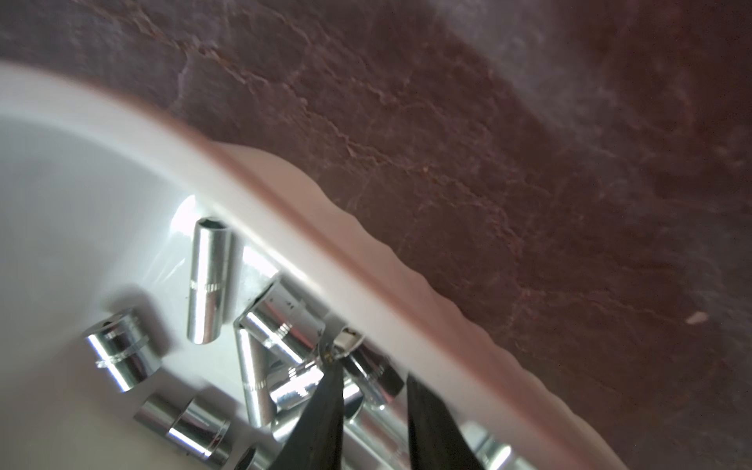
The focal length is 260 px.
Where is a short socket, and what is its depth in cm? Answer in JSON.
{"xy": [116, 338], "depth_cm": 10.4}
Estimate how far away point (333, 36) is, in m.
0.085
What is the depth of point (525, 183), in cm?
9.4
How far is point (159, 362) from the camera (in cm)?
11.7
